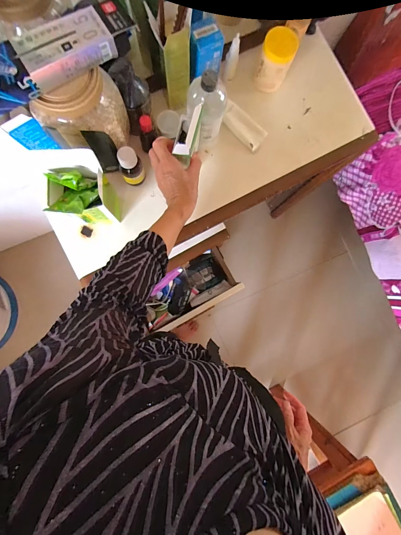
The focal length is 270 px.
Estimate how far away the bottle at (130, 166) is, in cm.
54.9
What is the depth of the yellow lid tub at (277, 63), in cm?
57.7
